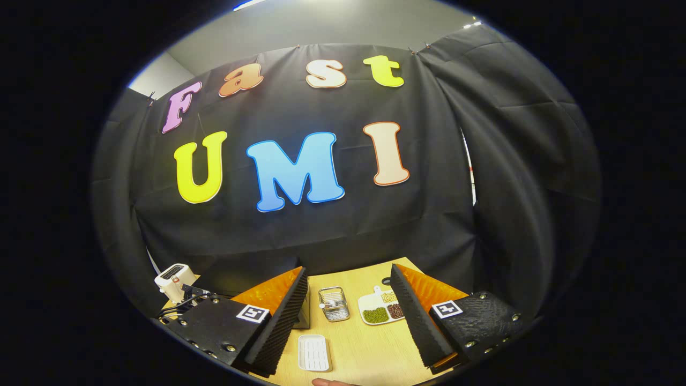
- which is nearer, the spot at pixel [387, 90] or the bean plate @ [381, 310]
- the bean plate @ [381, 310]
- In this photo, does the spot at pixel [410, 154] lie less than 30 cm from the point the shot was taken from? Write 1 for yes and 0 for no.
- 0
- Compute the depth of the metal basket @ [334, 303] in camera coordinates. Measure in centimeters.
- 41.4 cm
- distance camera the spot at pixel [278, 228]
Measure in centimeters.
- 57.1 cm
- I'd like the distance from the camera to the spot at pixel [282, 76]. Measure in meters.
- 0.515 m
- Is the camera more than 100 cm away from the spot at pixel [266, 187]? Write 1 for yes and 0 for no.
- 0
